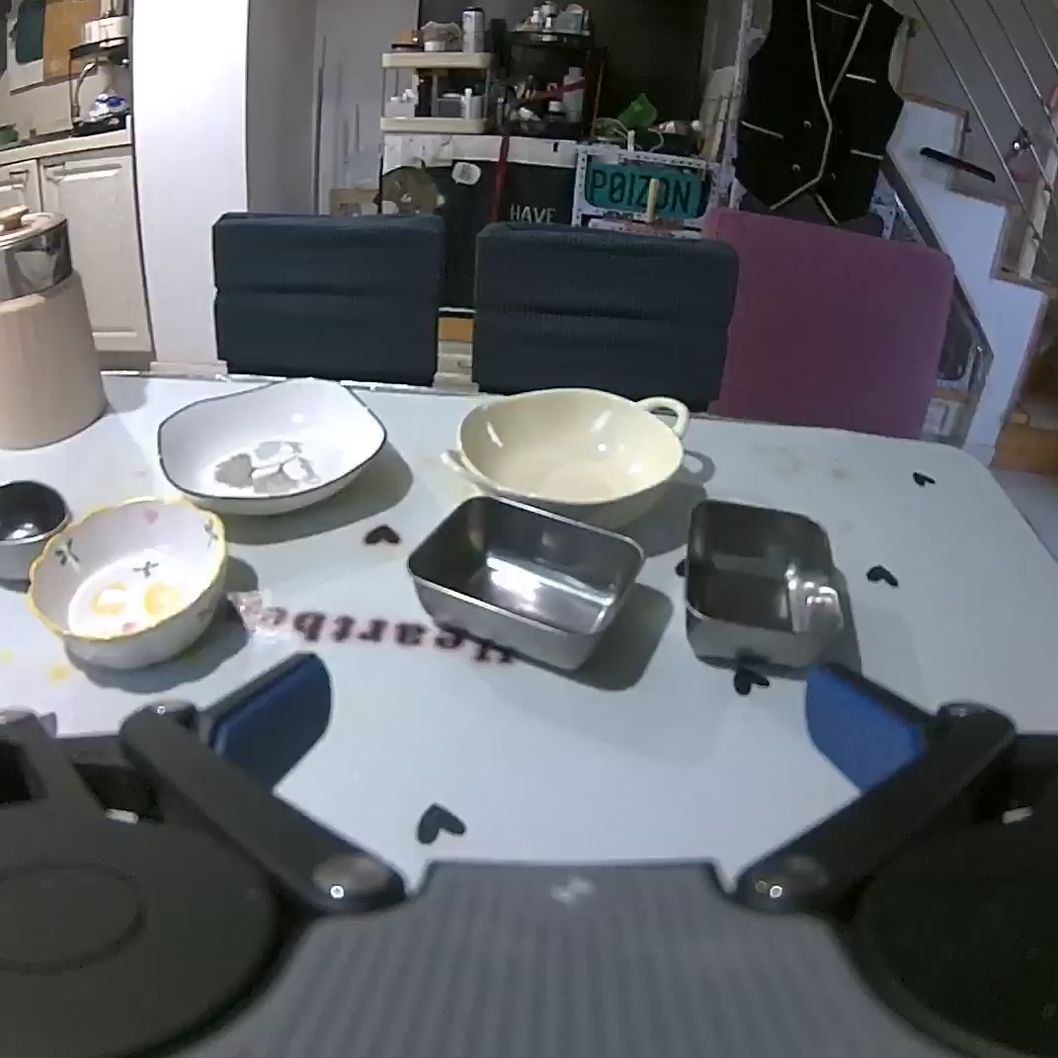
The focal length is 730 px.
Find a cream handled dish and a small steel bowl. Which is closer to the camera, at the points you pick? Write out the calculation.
Cream handled dish: at (588, 454), depth ~ 65.6 cm
Small steel bowl: at (12, 522), depth ~ 47.3 cm
Depths: 47.3 < 65.6
Answer: small steel bowl
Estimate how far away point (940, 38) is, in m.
1.643
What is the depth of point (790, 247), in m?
1.870
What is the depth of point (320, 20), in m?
2.101
